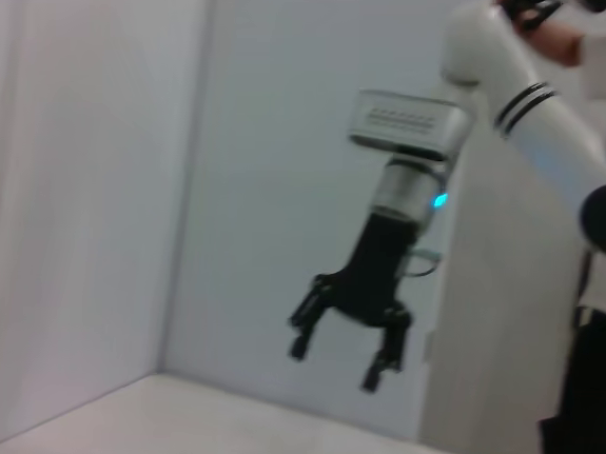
Prompt: From the camera, how far is the surface at 248,453 (cm)? A rough figure will do.
Response: About 77 cm.

Prompt: which of the surface at 563,271 and the surface at 304,287 does the camera see from farther away
Response: Probably the surface at 563,271.

Prompt: Hey, which is nearer the camera, the surface at 106,121 or the surface at 265,190?
Response: The closer one is the surface at 106,121.

Prompt: Please tell me the depth of the surface at 156,104 as seen from the camera. [cm] A rough figure will do.
Response: About 83 cm.

Prompt: depth from camera for the surface at 303,72
[cm] A rough figure will do.
Response: It's 89 cm away.

